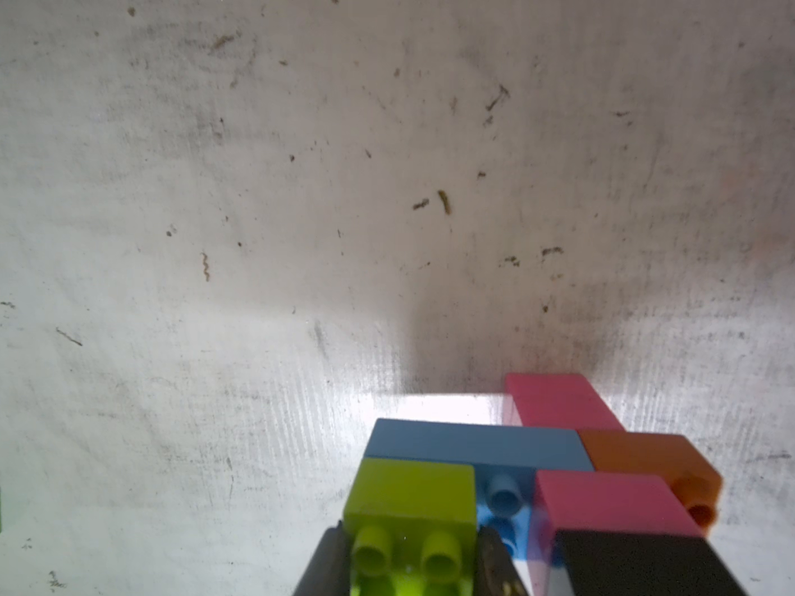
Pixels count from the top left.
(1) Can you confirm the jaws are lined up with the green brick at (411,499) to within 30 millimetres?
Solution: Yep.
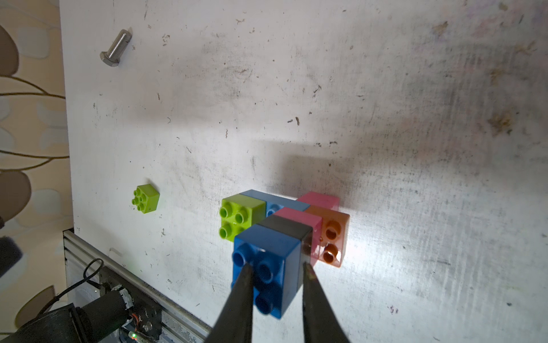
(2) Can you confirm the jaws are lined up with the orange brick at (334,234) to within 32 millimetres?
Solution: Nope.
